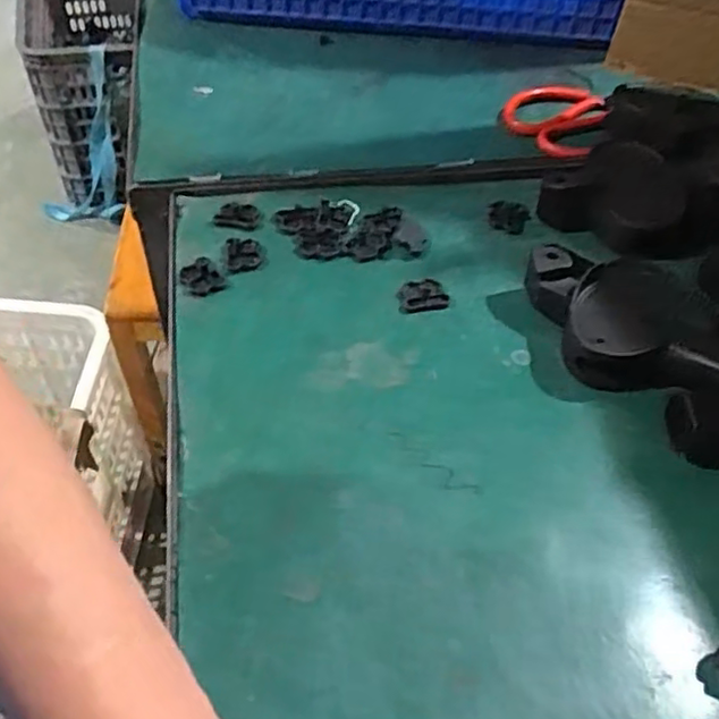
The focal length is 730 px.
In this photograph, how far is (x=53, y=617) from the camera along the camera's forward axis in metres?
0.214

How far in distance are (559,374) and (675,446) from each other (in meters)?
0.078

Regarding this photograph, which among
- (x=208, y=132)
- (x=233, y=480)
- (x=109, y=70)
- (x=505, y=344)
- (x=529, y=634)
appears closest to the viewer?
(x=529, y=634)

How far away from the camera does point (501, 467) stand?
41.3 cm

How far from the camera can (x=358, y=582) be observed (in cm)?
36.6

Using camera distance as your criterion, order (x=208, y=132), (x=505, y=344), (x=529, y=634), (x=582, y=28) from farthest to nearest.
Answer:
(x=582, y=28) > (x=208, y=132) > (x=505, y=344) > (x=529, y=634)

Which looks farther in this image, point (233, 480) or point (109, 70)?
point (109, 70)

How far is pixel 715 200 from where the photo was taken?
1.599 feet

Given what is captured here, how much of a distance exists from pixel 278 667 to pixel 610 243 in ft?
1.186

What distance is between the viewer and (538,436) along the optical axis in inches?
16.78

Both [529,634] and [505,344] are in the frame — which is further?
[505,344]

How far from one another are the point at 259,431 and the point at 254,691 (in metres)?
0.142

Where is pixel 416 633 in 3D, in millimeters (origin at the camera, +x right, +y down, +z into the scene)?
(28, 133, 355)

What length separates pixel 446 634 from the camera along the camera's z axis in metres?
0.356

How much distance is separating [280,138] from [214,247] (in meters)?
0.146

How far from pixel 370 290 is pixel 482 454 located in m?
0.140

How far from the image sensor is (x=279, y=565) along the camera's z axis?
370 mm

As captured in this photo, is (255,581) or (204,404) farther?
(204,404)

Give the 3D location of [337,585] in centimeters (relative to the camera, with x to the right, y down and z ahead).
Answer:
(-1.1, 11.3, 36.4)

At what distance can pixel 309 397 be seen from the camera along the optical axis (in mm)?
436

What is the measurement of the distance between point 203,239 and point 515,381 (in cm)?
23.8

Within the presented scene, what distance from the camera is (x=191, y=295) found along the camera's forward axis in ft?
1.577

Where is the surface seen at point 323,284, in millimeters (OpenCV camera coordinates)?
(-24, -51, 495)
